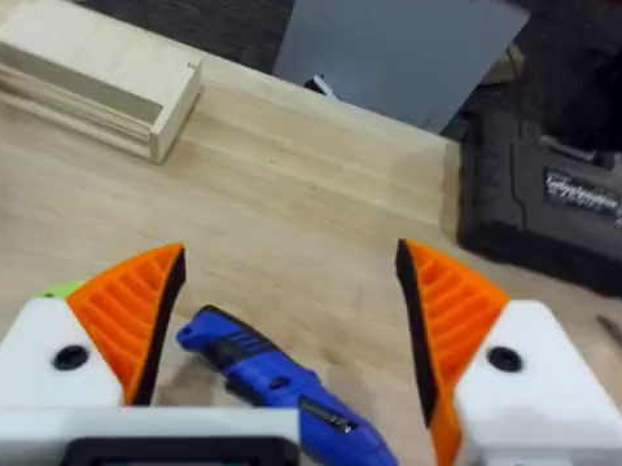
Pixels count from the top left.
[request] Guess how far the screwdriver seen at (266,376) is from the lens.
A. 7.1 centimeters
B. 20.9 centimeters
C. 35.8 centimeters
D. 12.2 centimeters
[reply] C. 35.8 centimeters
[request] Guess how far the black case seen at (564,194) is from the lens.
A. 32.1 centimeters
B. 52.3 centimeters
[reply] B. 52.3 centimeters
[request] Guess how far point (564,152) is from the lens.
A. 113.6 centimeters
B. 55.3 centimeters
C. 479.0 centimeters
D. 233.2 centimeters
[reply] B. 55.3 centimeters
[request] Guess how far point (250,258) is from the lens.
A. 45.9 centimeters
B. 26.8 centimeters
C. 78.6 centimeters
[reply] A. 45.9 centimeters
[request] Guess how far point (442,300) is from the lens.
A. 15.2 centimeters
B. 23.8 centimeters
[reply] A. 15.2 centimeters
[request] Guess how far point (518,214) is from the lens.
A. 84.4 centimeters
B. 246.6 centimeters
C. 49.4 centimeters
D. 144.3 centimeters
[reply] C. 49.4 centimeters
